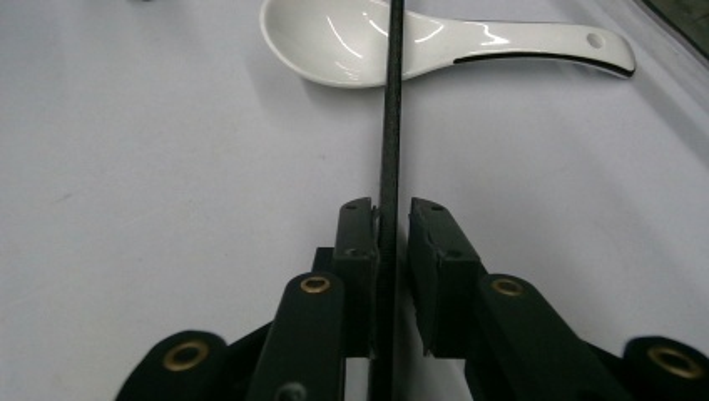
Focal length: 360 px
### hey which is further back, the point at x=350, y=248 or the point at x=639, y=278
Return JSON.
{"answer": "point at x=639, y=278"}

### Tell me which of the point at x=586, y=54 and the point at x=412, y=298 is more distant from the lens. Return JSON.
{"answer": "point at x=586, y=54"}

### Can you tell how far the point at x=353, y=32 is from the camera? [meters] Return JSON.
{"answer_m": 0.134}

